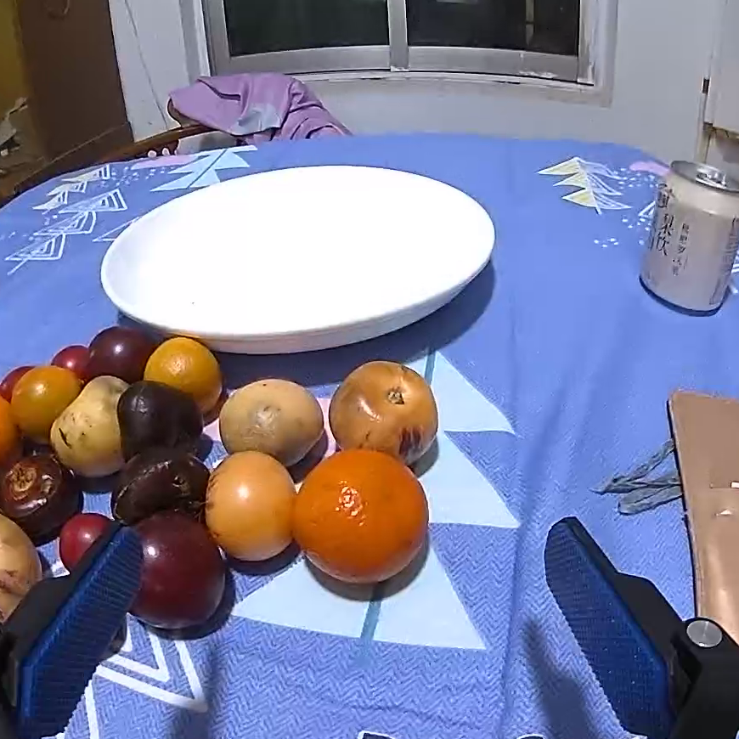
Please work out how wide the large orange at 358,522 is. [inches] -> Just about 1.7 inches.
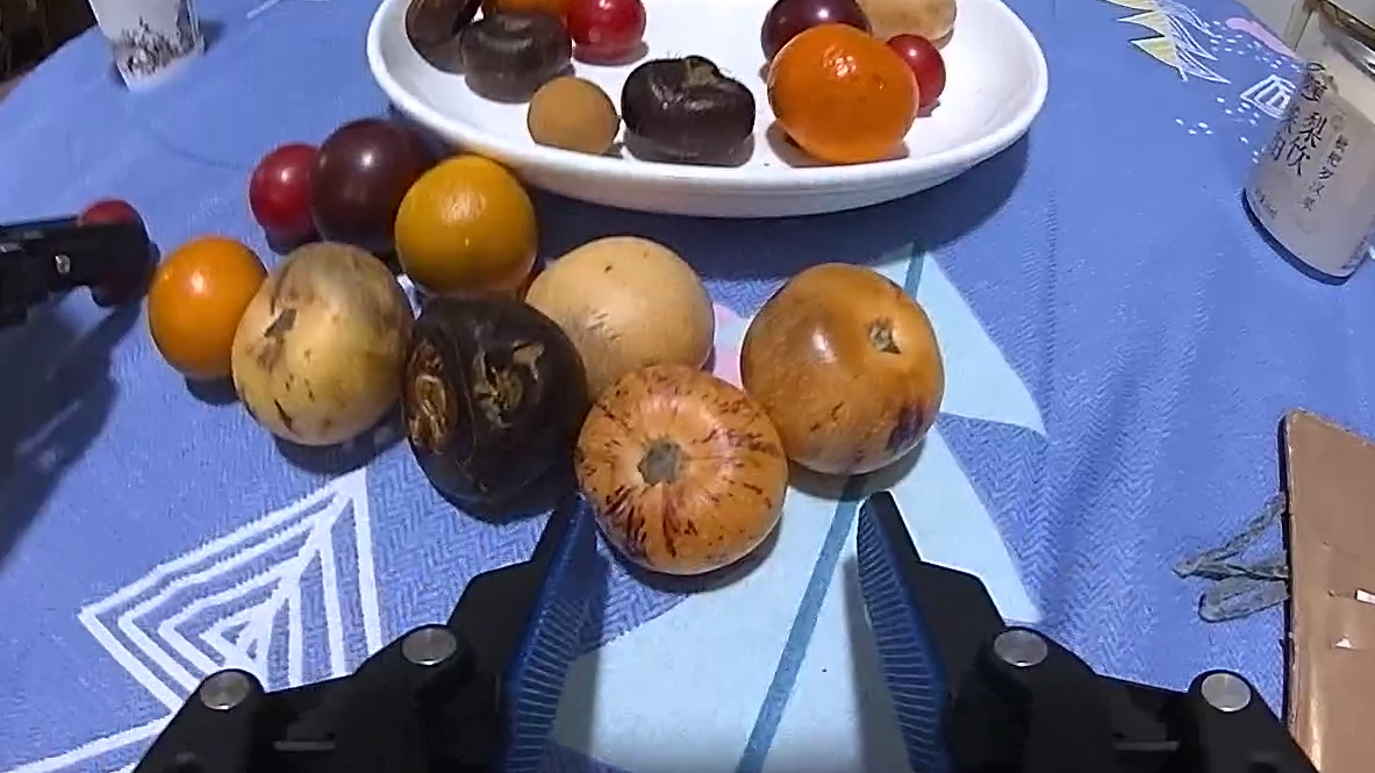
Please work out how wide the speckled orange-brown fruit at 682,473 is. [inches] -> Just about 1.5 inches.
